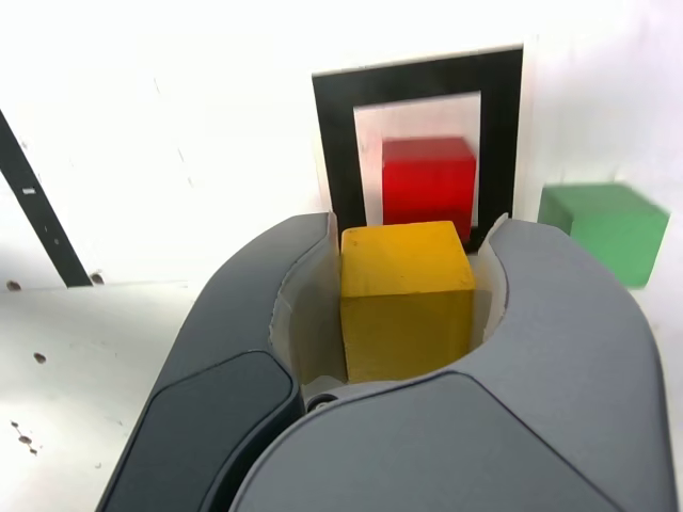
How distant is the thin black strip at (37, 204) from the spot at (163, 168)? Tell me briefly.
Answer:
Somewhere around 8.9 cm.
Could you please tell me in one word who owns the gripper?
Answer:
Unknown
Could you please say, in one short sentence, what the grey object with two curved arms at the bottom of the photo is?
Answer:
It is a robot gripper.
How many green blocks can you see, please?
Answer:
Just one
